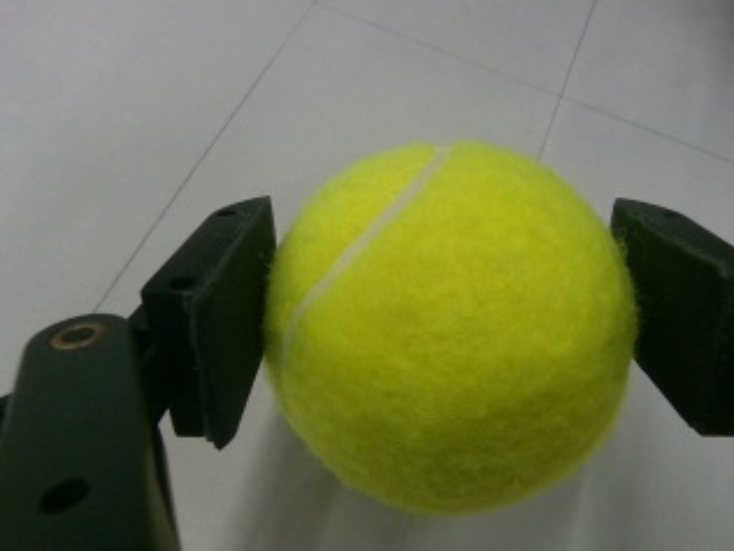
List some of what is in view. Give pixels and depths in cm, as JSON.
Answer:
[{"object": "yellow-green tennis ball", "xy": [449, 321], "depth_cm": 7.6}]

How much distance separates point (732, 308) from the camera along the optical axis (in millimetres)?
72

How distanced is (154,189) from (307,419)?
3.58 inches

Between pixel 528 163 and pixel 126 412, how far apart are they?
7.5 cm

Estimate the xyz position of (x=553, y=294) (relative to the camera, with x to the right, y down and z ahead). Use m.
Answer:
(0.030, 0.003, 0.078)

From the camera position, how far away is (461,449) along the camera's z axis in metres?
0.078

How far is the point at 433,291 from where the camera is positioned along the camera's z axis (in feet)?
0.253

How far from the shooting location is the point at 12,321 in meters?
0.130

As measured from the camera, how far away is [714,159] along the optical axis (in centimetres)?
15.9

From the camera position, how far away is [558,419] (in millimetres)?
79

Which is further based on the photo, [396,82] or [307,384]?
[396,82]

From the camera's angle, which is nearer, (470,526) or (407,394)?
(407,394)

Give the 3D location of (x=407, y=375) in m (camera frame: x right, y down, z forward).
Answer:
(0.006, 0.015, 0.077)

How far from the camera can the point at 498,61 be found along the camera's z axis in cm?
17.3

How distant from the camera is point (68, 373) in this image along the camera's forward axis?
6.8 centimetres

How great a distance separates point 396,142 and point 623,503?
117 millimetres

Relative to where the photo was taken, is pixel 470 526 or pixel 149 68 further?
pixel 149 68

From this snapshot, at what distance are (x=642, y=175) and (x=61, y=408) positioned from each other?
163mm
